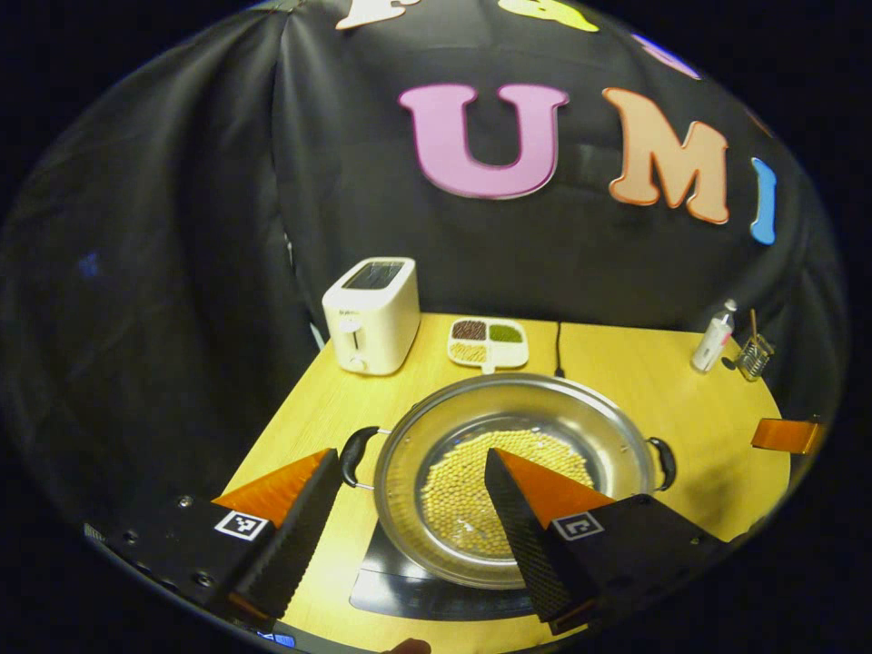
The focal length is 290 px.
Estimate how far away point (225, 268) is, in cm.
49.9
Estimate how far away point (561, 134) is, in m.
0.366
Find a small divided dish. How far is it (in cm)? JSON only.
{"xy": [488, 339], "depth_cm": 58.2}
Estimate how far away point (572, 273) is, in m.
0.538
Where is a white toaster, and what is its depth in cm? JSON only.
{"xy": [371, 298], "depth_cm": 45.1}
